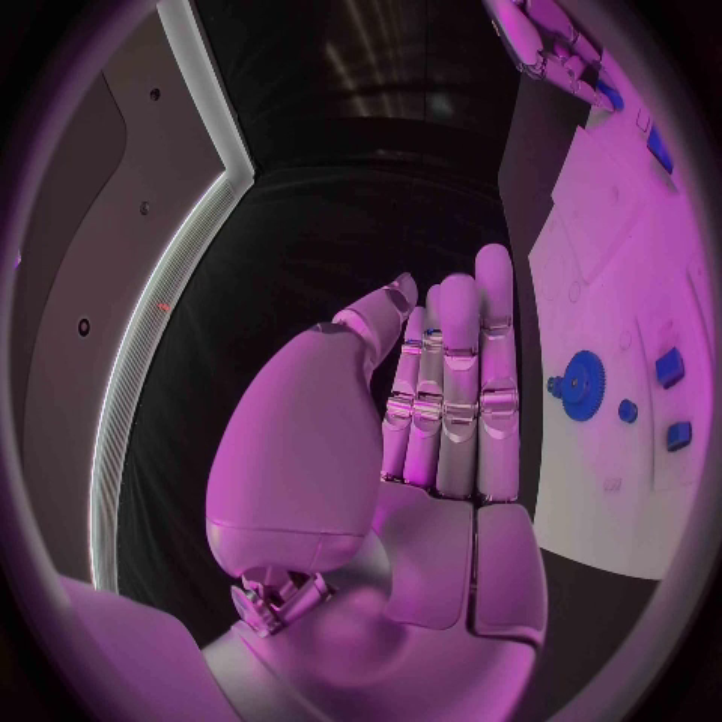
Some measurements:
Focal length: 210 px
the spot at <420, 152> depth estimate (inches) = 39.2
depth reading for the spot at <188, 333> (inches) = 37.4
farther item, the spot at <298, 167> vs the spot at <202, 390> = spot at <298, 167>
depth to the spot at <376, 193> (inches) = 39.0
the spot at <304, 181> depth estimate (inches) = 47.8
